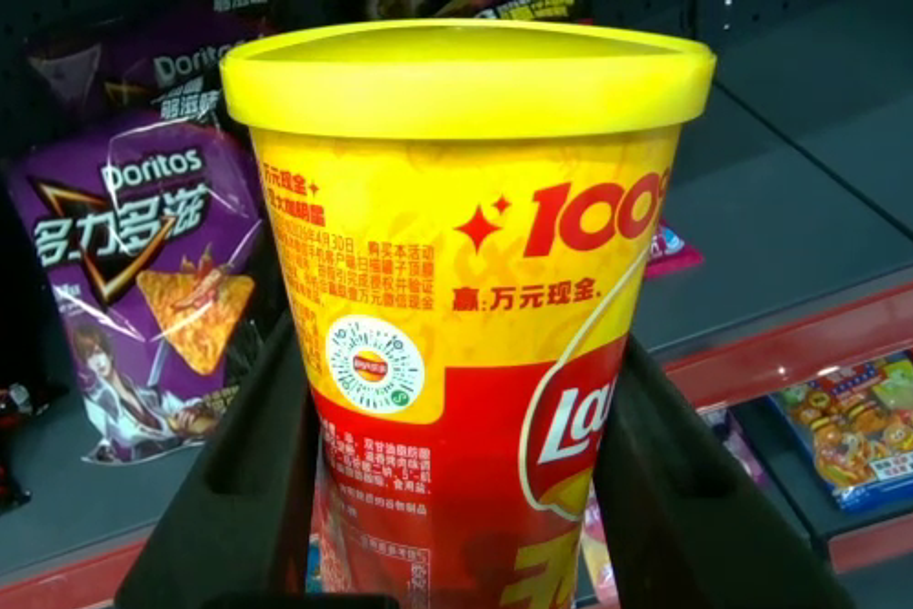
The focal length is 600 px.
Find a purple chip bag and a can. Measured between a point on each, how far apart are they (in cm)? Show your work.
Purple chip bag: at (132, 194), depth: about 38.9 cm
Can: at (465, 139), depth: about 6.2 cm
Offset in the image plane: about 19.5 cm
Depth offset = 38.9 - 6.2 = 32.7 cm
Straight-line distance = sqrt(offset in the image plane^2 + depth offset^2) = sqrt(19.5^2 + 32.7^2) = 38.1 cm
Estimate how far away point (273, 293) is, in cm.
39.1
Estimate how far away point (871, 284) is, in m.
0.329
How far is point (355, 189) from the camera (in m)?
0.067
